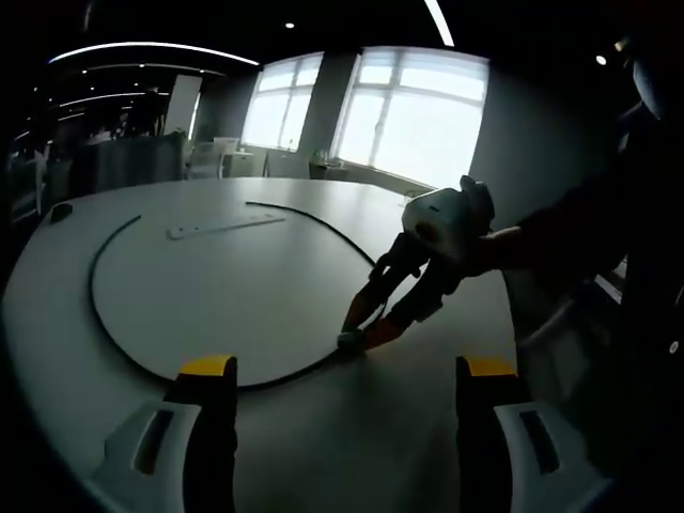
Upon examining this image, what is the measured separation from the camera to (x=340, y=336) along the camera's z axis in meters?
0.228

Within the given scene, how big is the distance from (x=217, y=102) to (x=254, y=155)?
3.180 metres

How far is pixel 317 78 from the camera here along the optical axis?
2659 mm

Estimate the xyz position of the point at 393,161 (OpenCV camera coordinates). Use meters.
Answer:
(0.555, -1.130, 2.416)

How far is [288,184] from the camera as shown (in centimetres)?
105.1

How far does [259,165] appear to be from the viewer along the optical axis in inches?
128.72

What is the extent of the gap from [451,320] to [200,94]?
311.97 inches

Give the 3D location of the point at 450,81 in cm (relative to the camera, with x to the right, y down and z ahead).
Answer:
(117.0, -198.9, 174.7)

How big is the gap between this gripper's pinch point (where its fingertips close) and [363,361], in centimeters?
11.3

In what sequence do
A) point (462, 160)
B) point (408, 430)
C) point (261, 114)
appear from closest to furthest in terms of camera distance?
point (408, 430), point (462, 160), point (261, 114)

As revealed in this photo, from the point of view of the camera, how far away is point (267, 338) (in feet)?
0.698

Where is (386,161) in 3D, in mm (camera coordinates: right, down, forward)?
(477, -1150, 2471)

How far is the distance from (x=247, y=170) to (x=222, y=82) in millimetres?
3712

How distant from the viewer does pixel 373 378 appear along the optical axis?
19.8cm

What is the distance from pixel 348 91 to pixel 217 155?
2.008m

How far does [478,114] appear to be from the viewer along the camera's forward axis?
1702 mm

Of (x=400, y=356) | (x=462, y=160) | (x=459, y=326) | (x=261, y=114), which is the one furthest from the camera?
(x=261, y=114)

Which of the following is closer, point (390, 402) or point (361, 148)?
point (390, 402)

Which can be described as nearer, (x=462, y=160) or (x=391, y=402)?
(x=391, y=402)

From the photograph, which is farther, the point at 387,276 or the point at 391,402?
the point at 387,276

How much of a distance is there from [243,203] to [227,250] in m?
0.311

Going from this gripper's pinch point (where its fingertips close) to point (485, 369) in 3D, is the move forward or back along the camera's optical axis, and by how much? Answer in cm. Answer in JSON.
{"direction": "back", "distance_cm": 3.3}

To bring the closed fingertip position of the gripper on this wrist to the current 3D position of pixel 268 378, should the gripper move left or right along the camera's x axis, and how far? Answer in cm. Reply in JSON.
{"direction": "left", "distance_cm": 7.1}

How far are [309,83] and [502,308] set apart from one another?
3.910 meters

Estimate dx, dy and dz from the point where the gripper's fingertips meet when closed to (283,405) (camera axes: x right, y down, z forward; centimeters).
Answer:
(-5.4, 6.0, 3.5)

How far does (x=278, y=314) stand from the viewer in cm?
25.0

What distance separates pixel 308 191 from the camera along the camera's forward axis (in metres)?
0.971
